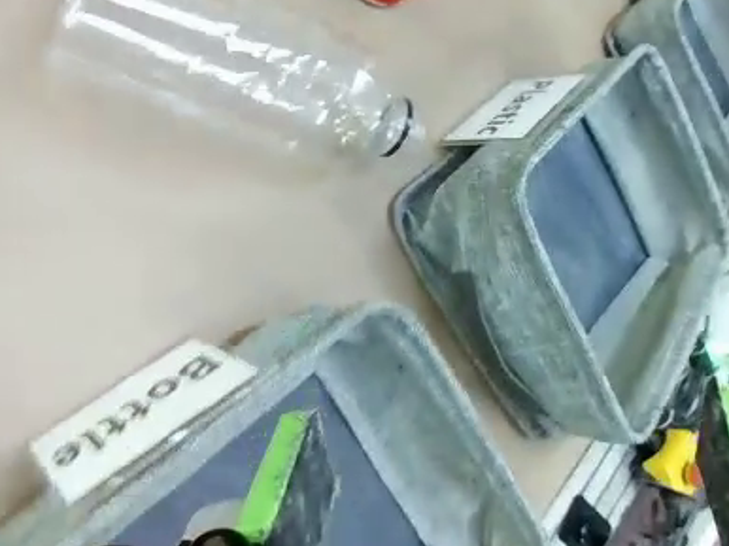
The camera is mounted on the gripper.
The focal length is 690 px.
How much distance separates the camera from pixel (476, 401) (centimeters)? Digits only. 49.1
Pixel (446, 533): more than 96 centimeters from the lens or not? no
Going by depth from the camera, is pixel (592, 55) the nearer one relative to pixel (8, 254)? no
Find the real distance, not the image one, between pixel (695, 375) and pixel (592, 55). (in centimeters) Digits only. 48.9
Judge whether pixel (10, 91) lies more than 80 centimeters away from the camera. no
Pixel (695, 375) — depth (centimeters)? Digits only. 87.3
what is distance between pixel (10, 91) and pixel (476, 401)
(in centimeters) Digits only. 37.3
